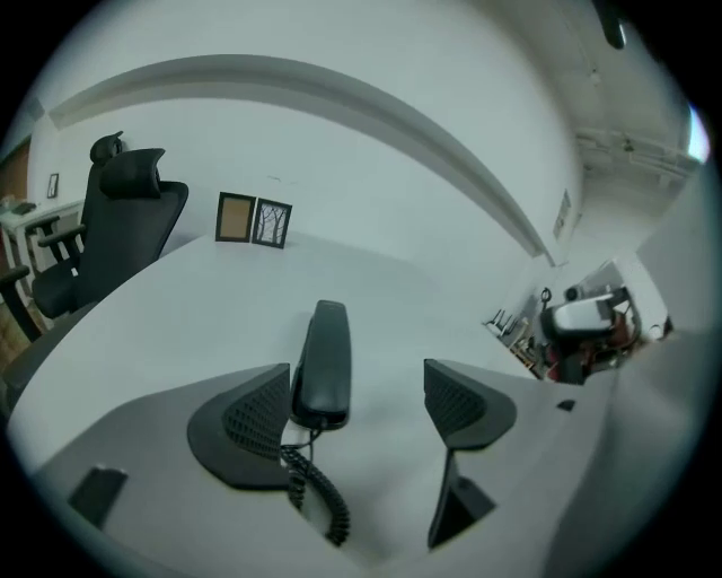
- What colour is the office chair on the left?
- The office chair is black.
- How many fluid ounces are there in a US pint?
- 16 fluid ounces
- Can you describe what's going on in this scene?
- A gripper with two dark, ridged fingers is poised over a white table with a telephone handset and its coiled cord lying between them. Two small frames stand near the far edge by a pale wall, with an office chair to the left. Over on the right there's a cluttered area with various pieces of equipment.
- Check whether the distance from the camera to the point at 362,350 exceeds 20 centimetres. Yes or no?
- Yes.
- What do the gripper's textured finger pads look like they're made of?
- They look like they're made of dark rubber or flexible plastic.
